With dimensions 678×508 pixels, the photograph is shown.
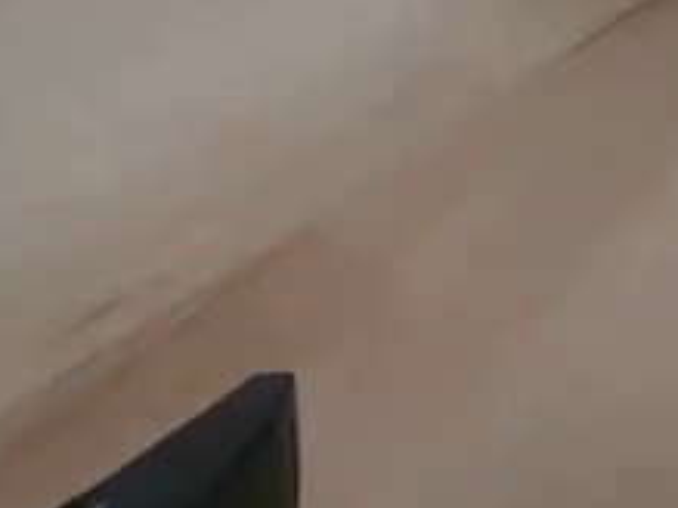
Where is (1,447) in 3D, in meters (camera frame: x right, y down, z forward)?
(-0.048, 0.028, 0.150)

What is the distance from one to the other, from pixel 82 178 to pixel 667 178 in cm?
13.2

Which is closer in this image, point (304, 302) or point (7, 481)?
point (7, 481)

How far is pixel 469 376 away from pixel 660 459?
37 mm

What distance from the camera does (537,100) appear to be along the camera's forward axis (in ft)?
0.799

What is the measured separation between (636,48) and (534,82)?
4.3cm

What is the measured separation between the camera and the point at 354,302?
0.604 feet

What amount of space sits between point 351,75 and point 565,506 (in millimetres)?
114

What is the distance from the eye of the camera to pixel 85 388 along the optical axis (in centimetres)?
16.0

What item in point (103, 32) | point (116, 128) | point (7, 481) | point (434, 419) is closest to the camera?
point (7, 481)

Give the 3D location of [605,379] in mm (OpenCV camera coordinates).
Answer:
(50, 23, 183)

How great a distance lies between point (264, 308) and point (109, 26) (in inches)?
3.35

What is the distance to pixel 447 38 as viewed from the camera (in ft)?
0.833

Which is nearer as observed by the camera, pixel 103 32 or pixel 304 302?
pixel 304 302

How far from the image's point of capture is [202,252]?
0.605 ft

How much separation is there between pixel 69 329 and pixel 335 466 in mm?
49

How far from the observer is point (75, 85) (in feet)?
0.688

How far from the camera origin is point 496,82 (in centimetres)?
24.5

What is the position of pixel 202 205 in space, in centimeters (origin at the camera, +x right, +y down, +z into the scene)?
(-2.5, -0.9, 19.3)

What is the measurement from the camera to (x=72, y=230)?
18.2 cm

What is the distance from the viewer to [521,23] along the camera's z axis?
0.267m

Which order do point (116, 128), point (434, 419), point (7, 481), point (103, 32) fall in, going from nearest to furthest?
1. point (7, 481)
2. point (434, 419)
3. point (116, 128)
4. point (103, 32)

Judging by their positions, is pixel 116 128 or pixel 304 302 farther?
pixel 116 128
